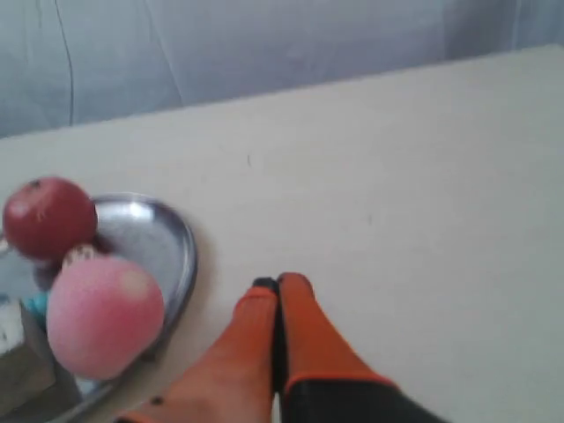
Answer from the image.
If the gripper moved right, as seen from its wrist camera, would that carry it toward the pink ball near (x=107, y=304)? No
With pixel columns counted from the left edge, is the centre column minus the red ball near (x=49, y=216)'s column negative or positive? Positive
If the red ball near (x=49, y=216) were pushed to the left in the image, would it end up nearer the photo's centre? No
